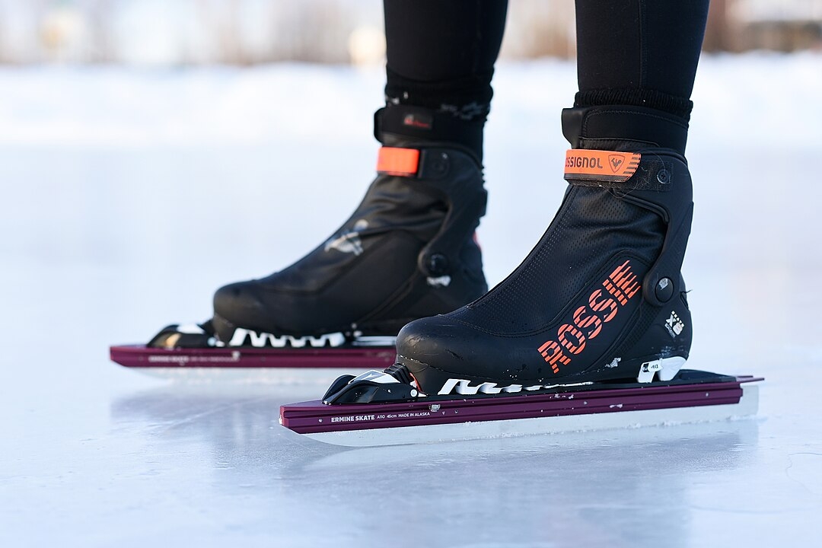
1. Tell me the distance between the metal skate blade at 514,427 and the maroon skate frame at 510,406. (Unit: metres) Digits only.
0.02
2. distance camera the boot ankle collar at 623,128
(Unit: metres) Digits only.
1.52
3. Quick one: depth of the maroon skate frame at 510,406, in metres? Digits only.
1.48
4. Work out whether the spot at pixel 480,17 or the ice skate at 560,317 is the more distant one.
spot at pixel 480,17
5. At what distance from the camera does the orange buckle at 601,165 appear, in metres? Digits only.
1.52
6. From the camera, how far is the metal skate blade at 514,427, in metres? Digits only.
1.49
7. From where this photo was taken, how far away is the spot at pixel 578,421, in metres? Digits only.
1.51
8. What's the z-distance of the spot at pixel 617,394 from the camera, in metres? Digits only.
1.52
